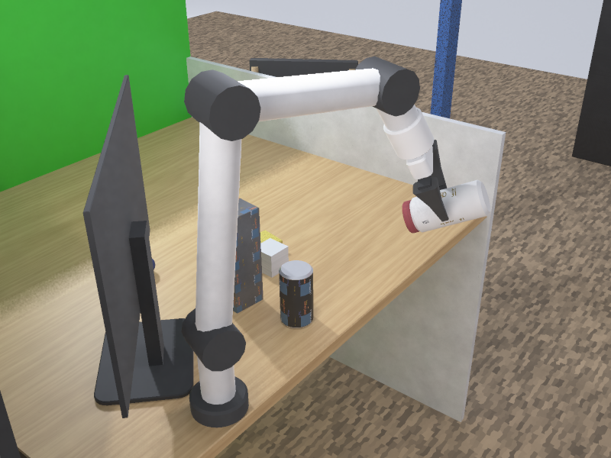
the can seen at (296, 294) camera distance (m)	1.31
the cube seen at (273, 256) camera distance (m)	1.49
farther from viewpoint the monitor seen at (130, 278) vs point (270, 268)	point (270, 268)
